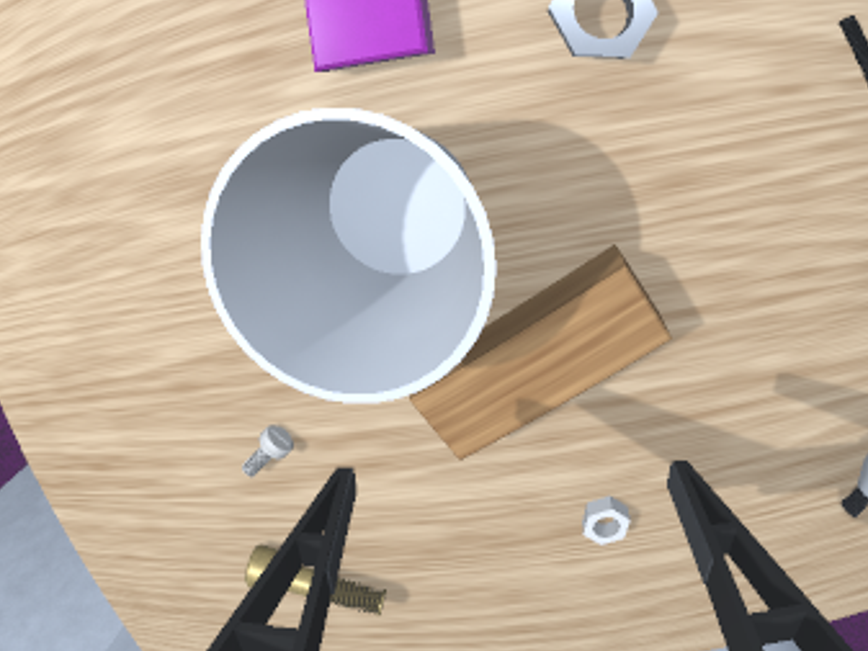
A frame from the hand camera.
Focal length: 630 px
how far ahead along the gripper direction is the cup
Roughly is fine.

Approx. 10 cm.

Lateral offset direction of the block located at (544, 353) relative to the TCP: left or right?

Right.

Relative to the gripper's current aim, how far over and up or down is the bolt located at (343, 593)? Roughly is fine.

8 cm left and 15 cm down.

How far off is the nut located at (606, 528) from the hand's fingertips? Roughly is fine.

Approx. 14 cm.

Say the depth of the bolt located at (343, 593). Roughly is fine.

Approx. 28 cm.

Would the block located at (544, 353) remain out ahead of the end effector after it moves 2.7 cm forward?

Yes.

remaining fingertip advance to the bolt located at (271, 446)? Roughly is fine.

Approx. 9 cm.

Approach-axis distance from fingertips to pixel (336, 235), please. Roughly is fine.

Approx. 10 cm.

